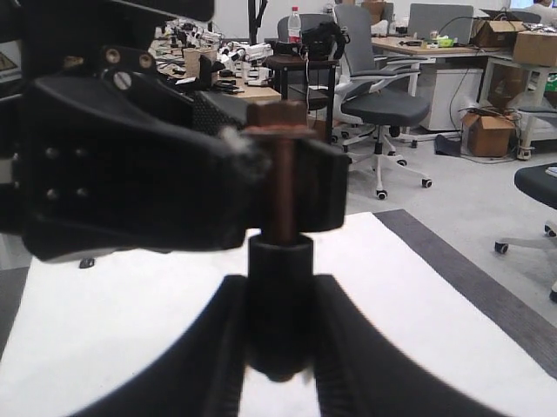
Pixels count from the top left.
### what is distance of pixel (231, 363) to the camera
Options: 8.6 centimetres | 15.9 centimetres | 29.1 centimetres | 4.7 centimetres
8.6 centimetres

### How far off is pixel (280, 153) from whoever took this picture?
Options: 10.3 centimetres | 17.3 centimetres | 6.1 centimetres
10.3 centimetres

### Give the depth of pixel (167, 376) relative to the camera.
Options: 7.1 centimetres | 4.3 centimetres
7.1 centimetres

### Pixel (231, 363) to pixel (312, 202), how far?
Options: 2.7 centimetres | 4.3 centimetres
4.3 centimetres

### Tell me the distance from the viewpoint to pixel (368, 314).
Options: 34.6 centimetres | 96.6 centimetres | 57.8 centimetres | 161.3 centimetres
57.8 centimetres

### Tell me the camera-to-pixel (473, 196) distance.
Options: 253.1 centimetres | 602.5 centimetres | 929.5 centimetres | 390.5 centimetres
253.1 centimetres

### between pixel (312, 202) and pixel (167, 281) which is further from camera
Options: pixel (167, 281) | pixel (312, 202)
pixel (167, 281)

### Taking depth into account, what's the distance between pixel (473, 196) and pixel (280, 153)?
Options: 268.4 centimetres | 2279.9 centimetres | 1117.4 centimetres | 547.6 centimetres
268.4 centimetres

